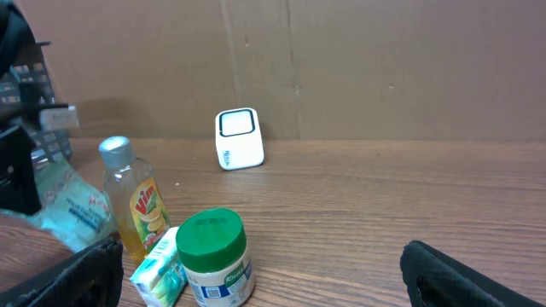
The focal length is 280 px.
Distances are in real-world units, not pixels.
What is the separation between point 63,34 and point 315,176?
30.71 inches

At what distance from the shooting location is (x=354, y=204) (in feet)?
1.35

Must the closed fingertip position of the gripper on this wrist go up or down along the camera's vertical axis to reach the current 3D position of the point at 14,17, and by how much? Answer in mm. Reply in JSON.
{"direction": "up", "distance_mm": 157}

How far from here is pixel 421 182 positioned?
439mm

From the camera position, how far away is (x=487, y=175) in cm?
43.4

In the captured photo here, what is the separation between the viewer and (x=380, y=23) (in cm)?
50.4

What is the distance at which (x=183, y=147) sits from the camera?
705mm

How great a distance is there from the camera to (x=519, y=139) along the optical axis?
51.7 centimetres

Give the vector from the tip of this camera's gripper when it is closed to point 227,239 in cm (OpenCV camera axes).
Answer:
(-4.0, 4.6, 16.1)

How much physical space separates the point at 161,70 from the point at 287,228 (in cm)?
53.5

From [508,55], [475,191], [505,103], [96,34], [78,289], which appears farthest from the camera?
[96,34]

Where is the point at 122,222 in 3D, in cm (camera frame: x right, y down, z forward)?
(-17.1, 8.1, 31.7)

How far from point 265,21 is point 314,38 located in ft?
0.35

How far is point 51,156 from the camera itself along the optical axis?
1.927 ft

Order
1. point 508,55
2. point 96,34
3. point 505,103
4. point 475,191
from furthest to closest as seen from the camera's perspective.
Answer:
1. point 96,34
2. point 505,103
3. point 508,55
4. point 475,191

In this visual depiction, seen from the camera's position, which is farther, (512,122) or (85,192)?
(512,122)

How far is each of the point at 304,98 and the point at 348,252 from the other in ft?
1.22

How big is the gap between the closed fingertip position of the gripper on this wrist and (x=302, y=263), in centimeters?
24.9

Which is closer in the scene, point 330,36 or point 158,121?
point 330,36

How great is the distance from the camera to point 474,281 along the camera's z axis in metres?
0.07

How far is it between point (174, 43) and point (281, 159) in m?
0.38

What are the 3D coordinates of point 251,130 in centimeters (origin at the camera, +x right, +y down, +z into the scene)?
(-3.8, -4.5, 55.4)

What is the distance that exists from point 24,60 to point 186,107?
32.4cm

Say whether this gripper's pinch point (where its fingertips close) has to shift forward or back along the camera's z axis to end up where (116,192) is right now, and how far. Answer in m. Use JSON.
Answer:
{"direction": "forward", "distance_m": 0.210}

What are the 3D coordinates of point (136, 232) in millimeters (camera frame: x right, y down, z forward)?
(-155, 93, 320)

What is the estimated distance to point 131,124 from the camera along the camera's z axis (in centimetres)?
81.1

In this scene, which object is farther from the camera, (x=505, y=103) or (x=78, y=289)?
(x=505, y=103)
